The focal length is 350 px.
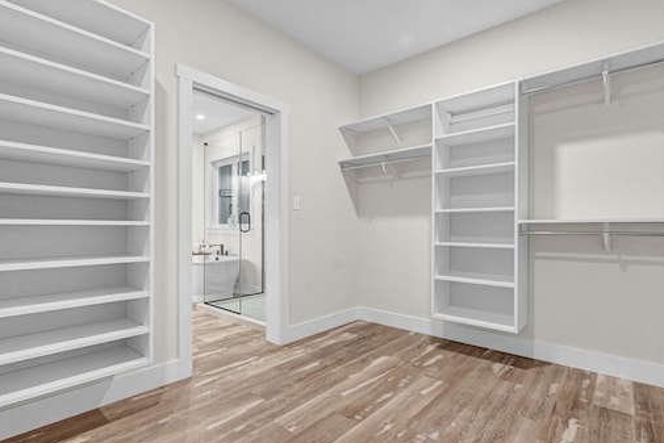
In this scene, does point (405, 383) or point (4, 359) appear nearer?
point (4, 359)

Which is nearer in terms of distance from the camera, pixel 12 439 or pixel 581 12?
pixel 12 439

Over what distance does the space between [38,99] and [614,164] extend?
11.5ft

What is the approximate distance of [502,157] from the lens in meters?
2.92

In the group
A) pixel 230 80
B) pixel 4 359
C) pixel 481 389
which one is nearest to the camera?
pixel 4 359

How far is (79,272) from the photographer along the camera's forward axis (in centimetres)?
194

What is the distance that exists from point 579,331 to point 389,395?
1.51m

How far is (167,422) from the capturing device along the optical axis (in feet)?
5.93

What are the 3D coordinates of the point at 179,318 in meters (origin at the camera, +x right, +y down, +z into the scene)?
(-1.02, 0.65, 2.31)

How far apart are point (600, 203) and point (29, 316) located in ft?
11.6

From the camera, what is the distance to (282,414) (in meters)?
1.90

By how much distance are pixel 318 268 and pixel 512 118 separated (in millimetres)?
2120

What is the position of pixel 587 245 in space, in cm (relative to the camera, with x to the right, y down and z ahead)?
(180, 17, 252)

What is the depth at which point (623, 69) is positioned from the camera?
2340 millimetres

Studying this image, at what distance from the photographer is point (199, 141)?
19.0ft

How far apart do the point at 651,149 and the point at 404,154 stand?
177 cm

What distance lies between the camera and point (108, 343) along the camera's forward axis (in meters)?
2.05

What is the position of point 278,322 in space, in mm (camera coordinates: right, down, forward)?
(-477, 886, 3039)

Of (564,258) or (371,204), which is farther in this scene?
(371,204)

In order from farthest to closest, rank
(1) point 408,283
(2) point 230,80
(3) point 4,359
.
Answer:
(1) point 408,283 → (2) point 230,80 → (3) point 4,359

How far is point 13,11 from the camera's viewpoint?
4.89 ft

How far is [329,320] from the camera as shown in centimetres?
347

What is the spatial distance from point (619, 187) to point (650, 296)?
73cm
